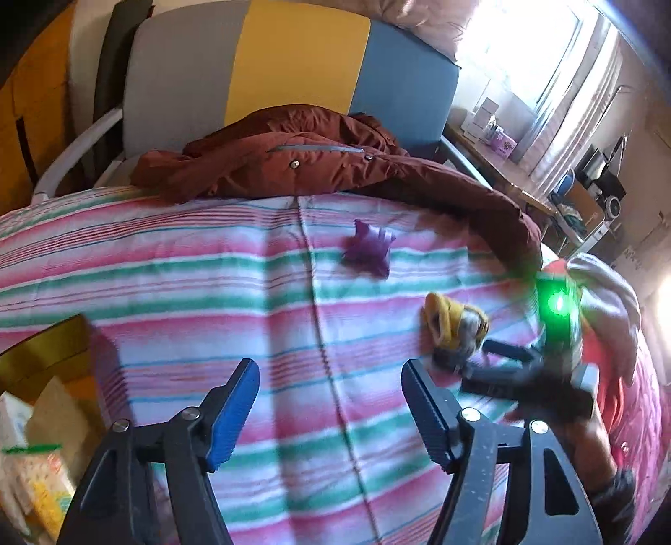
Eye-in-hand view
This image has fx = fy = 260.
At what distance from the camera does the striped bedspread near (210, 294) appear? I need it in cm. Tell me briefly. Close to 21.5 centimetres.
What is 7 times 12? 7 times 12 is 84.
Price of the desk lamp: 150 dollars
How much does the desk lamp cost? The desk lamp costs 150 dollars.
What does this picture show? It shows robot or hand-held grippers over a bed with a striped cover, with a jacket and a few small items lying on it.
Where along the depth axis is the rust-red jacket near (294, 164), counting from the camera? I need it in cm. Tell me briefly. Looks like 27.3 centimetres.
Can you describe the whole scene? A bed with a pink, green and white striped cover fills most of the view, with a dark red jacket, a small purple item and a yellow and grey item on it. Black grippers reach in from the bottom and the right, and a person's hand is near the one with a green light. An open box sits at the lower left, and a window and a desk are in the background.
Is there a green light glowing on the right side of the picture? Yes, there is.
